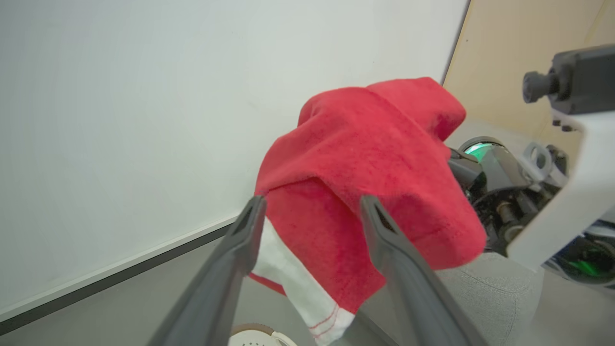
Q: Does the red garment at (364, 187) lie farther from the camera than the surface at (378, 229)?
A: Yes
Q: Depth of the white panel at (298, 283) from the viewer?
A: Its depth is about 13.3 cm.
Q: Depth estimate for the surface at (439, 259), please.
A: 11.9 cm, roughly.
Q: Which is at less depth: the surface at (351, 144) or the surface at (410, 67)?
A: It looks like the surface at (351, 144) is nearer.
Q: Could you tell me how far apart the white panel at (298, 283) and the surface at (439, 259) really are?
A: About 7.7 cm, straight-line.
Q: Compute the depth of the surface at (110, 34) in camera coordinates.
A: That's 41.6 cm.
